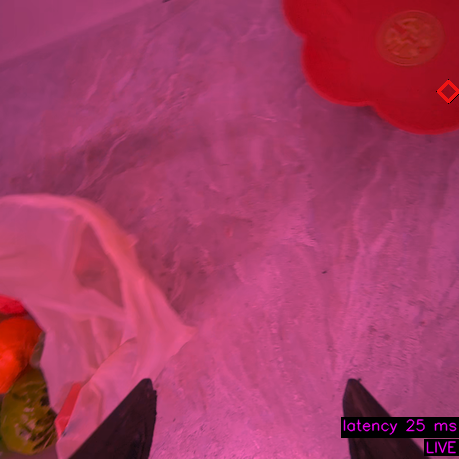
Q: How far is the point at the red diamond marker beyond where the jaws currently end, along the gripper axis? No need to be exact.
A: 23 cm.
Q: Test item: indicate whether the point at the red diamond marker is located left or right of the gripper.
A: Right.
